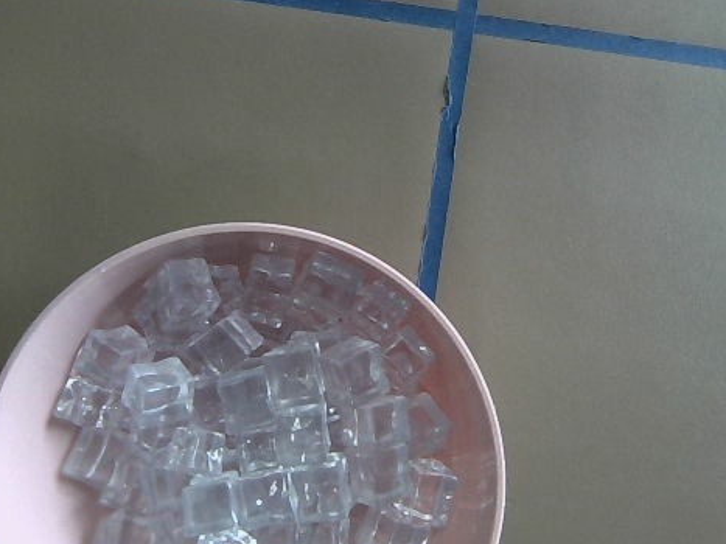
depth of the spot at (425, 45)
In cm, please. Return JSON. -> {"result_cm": 36.7}
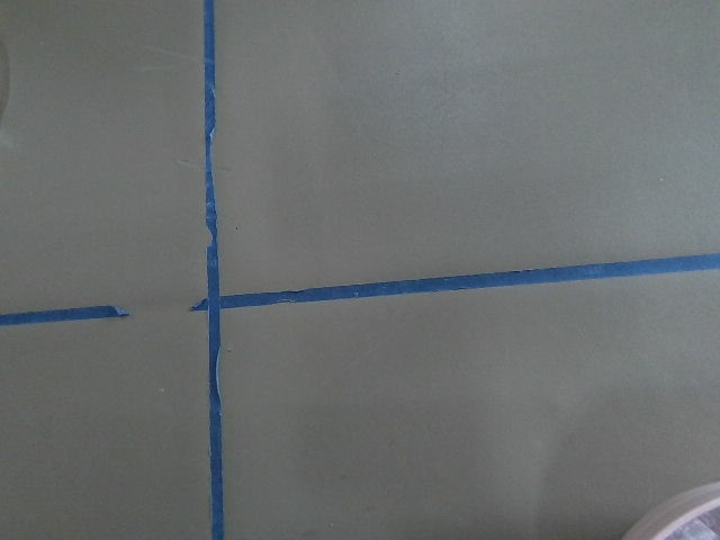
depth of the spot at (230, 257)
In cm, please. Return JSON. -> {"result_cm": 41.1}
